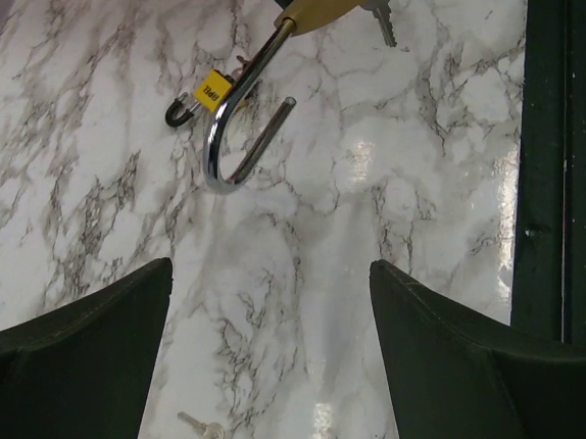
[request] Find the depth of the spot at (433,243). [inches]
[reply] 13.0 in.
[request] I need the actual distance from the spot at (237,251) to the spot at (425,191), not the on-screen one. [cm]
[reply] 17.6 cm.
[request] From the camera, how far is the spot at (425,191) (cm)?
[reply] 34.8 cm.
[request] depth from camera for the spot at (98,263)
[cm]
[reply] 40.0 cm.
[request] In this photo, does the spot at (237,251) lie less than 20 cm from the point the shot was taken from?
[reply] No.
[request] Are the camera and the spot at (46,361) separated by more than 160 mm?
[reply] No.
